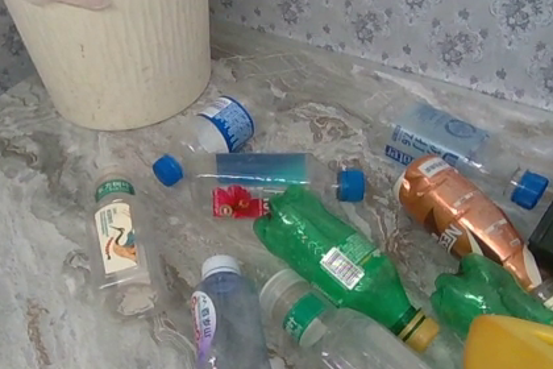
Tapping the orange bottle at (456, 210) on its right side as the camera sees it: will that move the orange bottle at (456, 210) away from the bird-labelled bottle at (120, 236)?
no
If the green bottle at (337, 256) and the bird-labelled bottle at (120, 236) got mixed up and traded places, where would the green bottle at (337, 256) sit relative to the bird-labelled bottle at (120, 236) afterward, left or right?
left
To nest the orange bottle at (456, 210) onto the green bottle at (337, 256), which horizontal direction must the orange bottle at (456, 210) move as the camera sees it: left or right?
left
